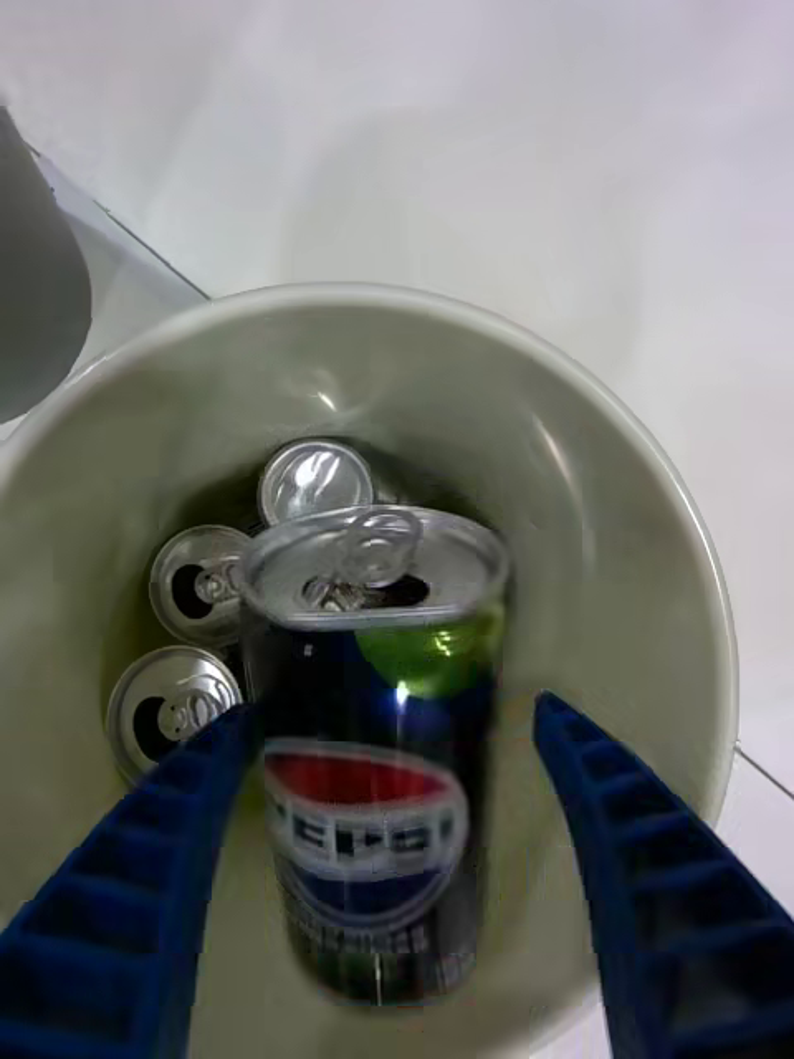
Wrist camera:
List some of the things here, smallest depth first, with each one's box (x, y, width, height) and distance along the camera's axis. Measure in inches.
- beige plastic bucket: [0, 285, 736, 774]; 8.5 in
- silver aluminum can: [106, 645, 136, 136]; 9.4 in
- silver aluminum can: [149, 525, 101, 124]; 10.8 in
- silver aluminum can: [258, 438, 117, 88]; 11.2 in

